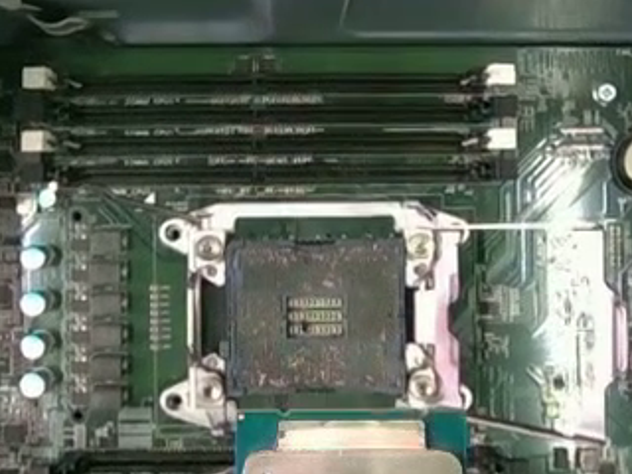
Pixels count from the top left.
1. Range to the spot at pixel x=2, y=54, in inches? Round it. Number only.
10
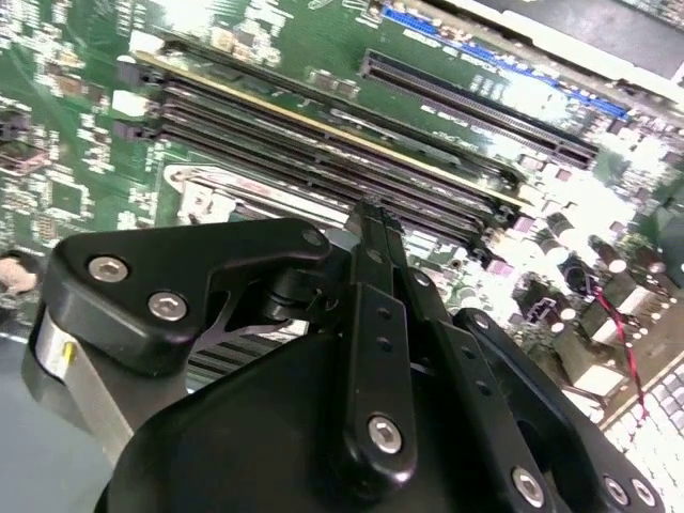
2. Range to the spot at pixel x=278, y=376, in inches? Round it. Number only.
3
